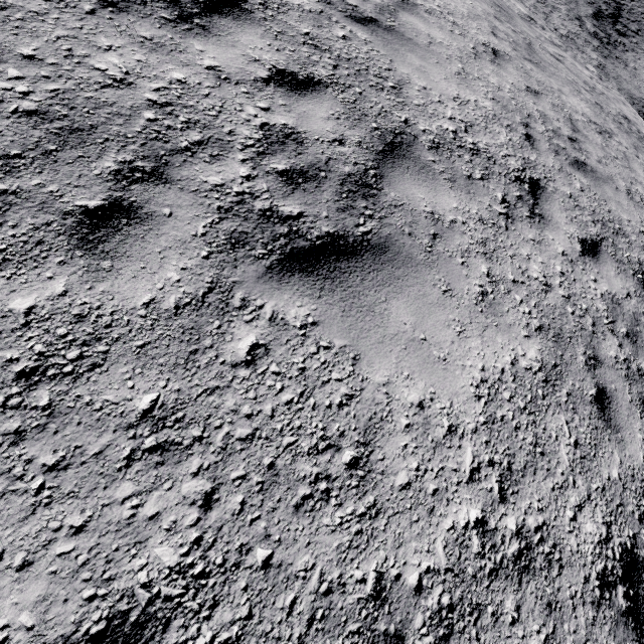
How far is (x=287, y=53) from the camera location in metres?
3.20

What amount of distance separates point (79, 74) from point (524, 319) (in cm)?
393

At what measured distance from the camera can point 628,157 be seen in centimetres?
757

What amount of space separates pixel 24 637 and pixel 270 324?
1.55 meters

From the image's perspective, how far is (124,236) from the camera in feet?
5.98

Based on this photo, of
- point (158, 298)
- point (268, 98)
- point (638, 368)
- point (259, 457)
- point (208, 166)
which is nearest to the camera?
point (259, 457)

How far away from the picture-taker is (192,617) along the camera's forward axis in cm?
131

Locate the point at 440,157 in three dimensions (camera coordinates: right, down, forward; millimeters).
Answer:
(1311, -1824, 3570)

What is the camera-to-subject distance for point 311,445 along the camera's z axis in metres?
1.77

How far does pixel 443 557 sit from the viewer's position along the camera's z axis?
5.86ft

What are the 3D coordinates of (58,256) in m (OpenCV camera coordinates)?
(-1.35, -0.34, 1.65)

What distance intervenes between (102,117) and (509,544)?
3726mm

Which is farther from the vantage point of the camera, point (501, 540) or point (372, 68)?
point (372, 68)

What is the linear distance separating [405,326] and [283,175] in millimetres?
1494

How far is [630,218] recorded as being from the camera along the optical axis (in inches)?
213

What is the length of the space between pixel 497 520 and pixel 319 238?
2.20 meters

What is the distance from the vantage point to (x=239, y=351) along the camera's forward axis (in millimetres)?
1824

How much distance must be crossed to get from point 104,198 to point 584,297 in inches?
178

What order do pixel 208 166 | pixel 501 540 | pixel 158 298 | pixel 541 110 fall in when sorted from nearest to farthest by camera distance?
pixel 158 298 → pixel 501 540 → pixel 208 166 → pixel 541 110

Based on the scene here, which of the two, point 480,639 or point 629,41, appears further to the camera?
point 629,41

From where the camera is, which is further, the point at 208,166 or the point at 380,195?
the point at 380,195

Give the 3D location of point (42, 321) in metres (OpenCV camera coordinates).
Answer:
(-1.31, 0.00, 1.51)

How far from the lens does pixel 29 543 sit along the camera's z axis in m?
1.22
